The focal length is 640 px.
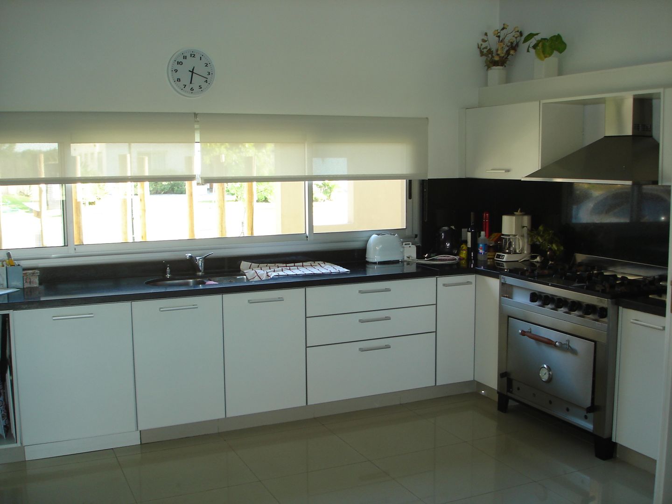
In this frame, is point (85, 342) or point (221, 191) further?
point (221, 191)

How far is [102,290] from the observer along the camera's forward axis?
11.6ft

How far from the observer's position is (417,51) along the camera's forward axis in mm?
4539

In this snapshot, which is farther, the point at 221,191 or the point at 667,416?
the point at 221,191

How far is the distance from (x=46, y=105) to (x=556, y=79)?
10.1 ft

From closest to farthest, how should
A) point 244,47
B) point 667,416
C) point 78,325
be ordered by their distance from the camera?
1. point 667,416
2. point 78,325
3. point 244,47

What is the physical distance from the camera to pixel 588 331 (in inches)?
134

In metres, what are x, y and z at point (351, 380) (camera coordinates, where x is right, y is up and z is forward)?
(0.10, -0.80, 4.02)

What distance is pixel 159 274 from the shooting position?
4066mm

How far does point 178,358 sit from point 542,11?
3285mm

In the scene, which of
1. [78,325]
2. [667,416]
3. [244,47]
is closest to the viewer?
[667,416]

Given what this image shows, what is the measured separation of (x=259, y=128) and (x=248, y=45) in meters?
0.52

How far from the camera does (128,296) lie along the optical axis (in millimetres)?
3471

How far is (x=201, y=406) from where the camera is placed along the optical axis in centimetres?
368

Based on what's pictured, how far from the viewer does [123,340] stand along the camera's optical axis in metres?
3.50

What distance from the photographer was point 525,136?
4.05 m

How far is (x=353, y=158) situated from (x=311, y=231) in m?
0.58

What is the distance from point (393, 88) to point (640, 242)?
1911 mm

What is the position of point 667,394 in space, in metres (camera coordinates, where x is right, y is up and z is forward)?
(1.42, -0.61, 2.76)

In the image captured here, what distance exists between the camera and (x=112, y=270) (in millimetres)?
3971

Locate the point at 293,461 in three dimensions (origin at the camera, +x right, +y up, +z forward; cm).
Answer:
(-23, -112, 344)

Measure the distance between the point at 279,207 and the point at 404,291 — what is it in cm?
104
